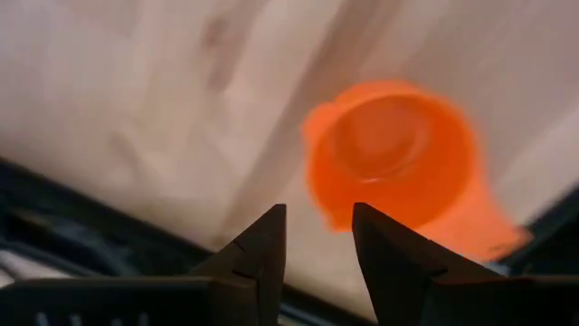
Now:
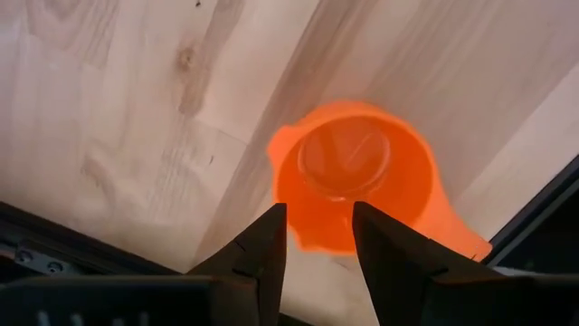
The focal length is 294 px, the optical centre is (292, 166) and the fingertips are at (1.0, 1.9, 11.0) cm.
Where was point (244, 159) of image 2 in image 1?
[274, 134]
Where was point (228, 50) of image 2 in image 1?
[260, 23]
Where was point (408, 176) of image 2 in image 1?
[443, 160]
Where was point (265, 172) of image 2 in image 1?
[297, 147]
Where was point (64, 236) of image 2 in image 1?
[93, 209]
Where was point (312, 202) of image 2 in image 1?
[343, 183]
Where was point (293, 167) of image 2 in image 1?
[325, 145]
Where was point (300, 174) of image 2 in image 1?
[331, 151]
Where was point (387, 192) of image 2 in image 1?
[421, 175]
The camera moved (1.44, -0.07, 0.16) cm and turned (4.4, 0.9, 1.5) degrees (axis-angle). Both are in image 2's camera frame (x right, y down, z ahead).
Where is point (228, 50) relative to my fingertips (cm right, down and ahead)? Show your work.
Same point in image 1: (260, 23)
Lens distortion: small
Corrected for the turn = (260, 23) rotated by (-4.4, -0.9, -1.5) degrees = (253, 51)
Disparity in x = 253 − 228 = 25 px
Pixels from centre = 253 − 292 = -39 px
Depth = (focal length × move right − pixels from centre × move ahead) / disparity = (294 × 1.44 − (-39) × 0.16) / 25 = (423.36 − (-6.24)) / 25 = 429.6 / 25 = 17.2 cm
Right of the camera = (x − centre x) × depth / focal length = (228 − 292) × 17.2 / 294 = -3.7 cm
Down from the camera = (y − centre y) × depth / focal length = (50 − 166) × 17.2 / 294 = -6.8 cm
Offset = (right, down, depth) − fingertips = (-3.7, -6.8, 17.2) − (1.0, 1.9, 11.0) = (-4.7, -8.7, 6.2) cm
Between the fingers? no
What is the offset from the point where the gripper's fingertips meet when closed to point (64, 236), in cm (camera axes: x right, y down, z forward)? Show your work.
Same point in image 1: (93, 209)
Lens distortion: small
Corrected for the turn = (93, 209) rotated by (-4.4, -0.9, -1.5) degrees = (85, 238)
Disparity in x = 85 − 64 = 21 px
Pixels from centre = 85 − 292 = -207 px
Depth = (focal length × move right − pixels from centre × move ahead) / disparity = (294 × 1.44 − (-207) × 0.16) / 21 = (423.36 − (-33.12)) / 21 = 456.48 / 21 = 21.7 cm
Right of the camera ≈ -17.0 cm
Down from the camera ≈ 5.3 cm
Offset = (right, down, depth) − fingertips = (-17.0, 5.3, 21.7) − (1.0, 1.9, 11.0) = (-18.0, 3.4, 10.7) cm
Between the fingers? no
